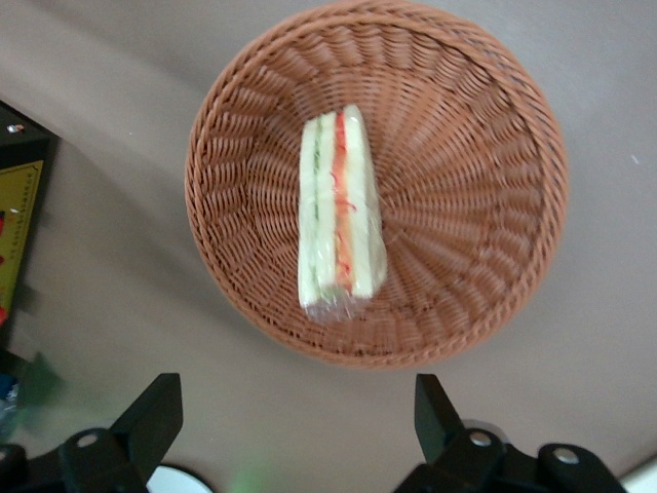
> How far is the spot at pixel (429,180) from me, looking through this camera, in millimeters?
Maybe 327 mm.
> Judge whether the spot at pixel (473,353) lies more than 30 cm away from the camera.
yes
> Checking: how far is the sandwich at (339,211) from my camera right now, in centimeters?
27.3 cm, roughly.
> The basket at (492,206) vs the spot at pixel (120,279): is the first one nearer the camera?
yes
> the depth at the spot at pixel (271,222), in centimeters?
Roughly 37.2 cm from the viewpoint.
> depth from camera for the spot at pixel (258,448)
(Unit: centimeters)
The camera is 52.2 cm from the spot at pixel (258,448).
